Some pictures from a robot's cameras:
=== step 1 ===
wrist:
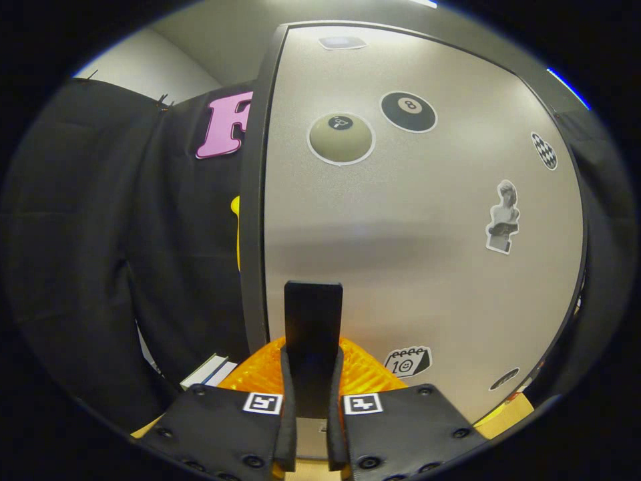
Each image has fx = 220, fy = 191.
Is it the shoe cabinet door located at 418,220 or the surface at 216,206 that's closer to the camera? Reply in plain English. The shoe cabinet door located at 418,220 is nearer the lens.
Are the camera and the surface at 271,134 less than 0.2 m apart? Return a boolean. true
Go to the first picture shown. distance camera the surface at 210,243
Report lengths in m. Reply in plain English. 0.633 m, roughly.
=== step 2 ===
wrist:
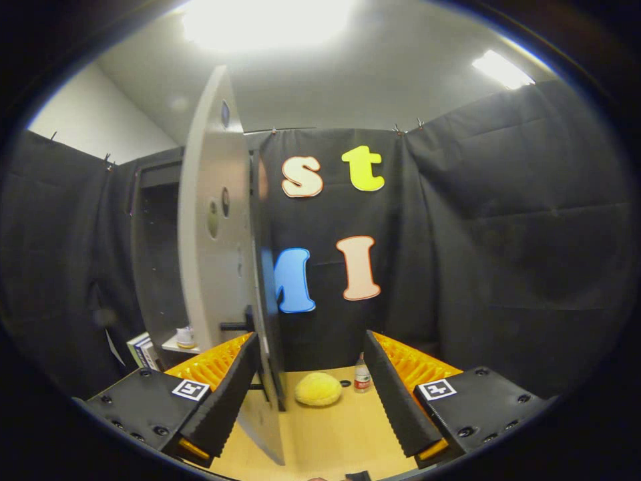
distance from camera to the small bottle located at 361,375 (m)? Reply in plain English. Maybe 0.612 m.
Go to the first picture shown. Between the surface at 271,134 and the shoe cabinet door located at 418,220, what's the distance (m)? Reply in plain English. Approximately 0.116 m.
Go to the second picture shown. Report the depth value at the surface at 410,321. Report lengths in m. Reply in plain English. About 0.894 m from the camera.
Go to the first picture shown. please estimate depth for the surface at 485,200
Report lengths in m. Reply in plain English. Approximately 0.118 m.
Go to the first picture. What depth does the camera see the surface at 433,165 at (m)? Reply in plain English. I'd say 0.121 m.
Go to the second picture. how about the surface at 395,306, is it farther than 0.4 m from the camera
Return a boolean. true
